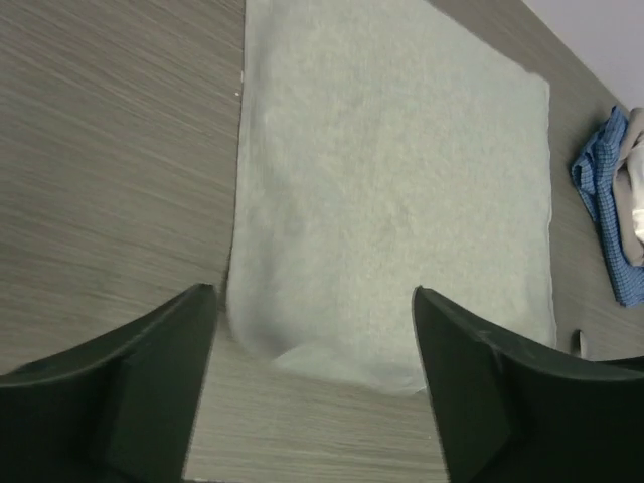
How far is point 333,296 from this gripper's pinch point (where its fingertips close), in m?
0.233

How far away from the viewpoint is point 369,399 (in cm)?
39.1

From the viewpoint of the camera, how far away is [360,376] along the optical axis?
0.388 metres

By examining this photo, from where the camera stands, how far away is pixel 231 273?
332mm

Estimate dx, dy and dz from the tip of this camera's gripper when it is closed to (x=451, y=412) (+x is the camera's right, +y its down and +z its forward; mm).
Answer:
(38, 27, -43)

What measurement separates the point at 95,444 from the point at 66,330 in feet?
0.804

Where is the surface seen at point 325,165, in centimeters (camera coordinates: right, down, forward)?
(0.2, -7.7, 38.8)

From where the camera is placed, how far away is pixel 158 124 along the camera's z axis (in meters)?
0.312

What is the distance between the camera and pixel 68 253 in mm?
274

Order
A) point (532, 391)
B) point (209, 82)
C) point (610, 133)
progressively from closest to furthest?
point (532, 391)
point (209, 82)
point (610, 133)

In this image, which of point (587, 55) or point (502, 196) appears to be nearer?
point (502, 196)

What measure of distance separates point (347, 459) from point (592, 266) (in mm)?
511

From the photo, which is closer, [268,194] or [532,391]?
[532,391]

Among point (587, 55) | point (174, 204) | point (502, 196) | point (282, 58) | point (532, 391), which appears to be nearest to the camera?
point (532, 391)

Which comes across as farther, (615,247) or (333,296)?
(615,247)

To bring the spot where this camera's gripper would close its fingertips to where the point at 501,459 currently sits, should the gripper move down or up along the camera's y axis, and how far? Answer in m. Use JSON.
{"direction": "down", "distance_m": 0.025}

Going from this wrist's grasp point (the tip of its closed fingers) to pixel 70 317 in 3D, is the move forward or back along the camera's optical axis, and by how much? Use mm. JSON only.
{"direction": "forward", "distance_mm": 122}

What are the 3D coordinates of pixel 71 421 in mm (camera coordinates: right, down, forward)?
(-39, 28, 61)

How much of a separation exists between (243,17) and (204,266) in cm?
22.9

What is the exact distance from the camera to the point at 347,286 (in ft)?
1.276

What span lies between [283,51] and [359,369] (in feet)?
1.035

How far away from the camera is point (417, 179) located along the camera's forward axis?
44.6 centimetres

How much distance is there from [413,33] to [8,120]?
411 mm

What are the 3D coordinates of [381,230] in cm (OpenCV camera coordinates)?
(6.2, -1.3, 41.6)

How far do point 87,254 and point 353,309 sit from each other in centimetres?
23.4

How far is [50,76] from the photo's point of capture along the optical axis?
0.910ft

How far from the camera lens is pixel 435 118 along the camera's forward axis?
470mm
